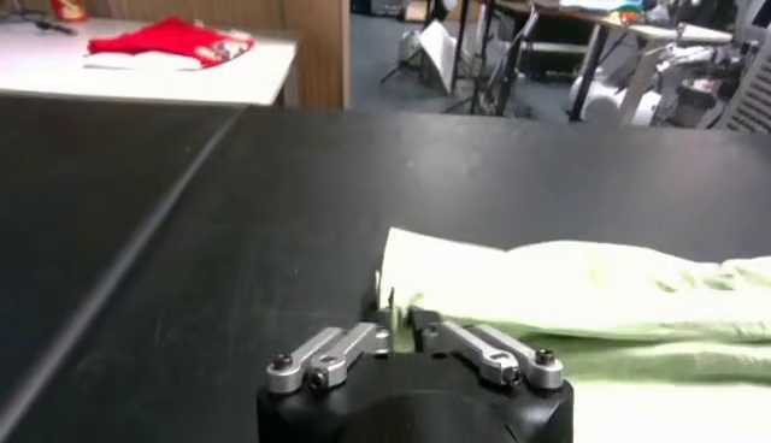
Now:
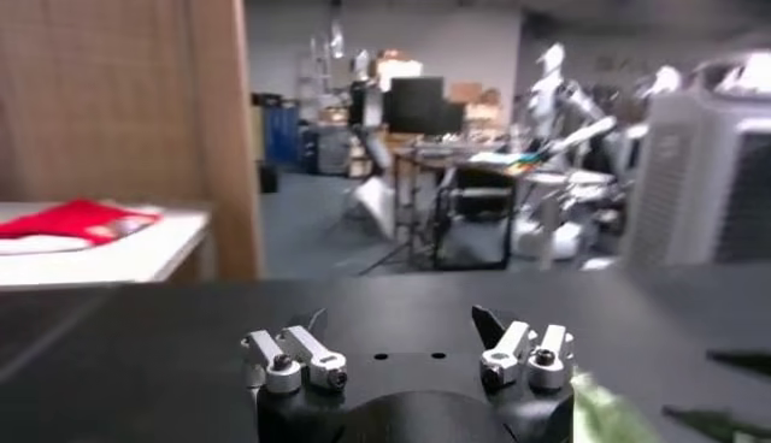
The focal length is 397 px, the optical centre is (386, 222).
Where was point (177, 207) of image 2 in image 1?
[262, 35]
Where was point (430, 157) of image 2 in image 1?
[509, 0]
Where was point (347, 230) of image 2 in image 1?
[403, 80]
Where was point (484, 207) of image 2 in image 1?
[551, 66]
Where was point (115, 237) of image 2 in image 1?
[220, 60]
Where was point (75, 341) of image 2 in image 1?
[235, 148]
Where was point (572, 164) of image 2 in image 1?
[677, 18]
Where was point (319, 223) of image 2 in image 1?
[375, 70]
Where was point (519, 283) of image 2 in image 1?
[635, 136]
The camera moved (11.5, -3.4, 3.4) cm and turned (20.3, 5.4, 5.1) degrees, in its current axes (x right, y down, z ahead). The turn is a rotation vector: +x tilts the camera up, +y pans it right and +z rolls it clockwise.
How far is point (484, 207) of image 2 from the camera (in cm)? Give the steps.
Match in image 1: (551, 66)
Lens distortion: small
With the camera's turn undone = (551, 66) rotated by (-20.3, -5.4, -5.1) degrees = (491, 206)
Shift in x = 491 - 484 = 7 px, too small to triangulate
Depth ~ 417.0 cm
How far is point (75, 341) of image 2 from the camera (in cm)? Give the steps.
Match in image 1: (235, 148)
Lens distortion: small
With the camera's turn undone = (235, 148) rotated by (-20.3, -5.4, -5.1) degrees = (190, 306)
Shift in x = 190 - 75 = 115 px
Pixels from centre = 190 - 386 = -196 px
Depth = (focal length * move right - pixels from centre * move ahead) / shift = (397 * 11.5 - (-196) * 3.4) / 115 = (4565.5 - (-666.4)) / 115 = 5231.9 / 115 = 45.5 cm
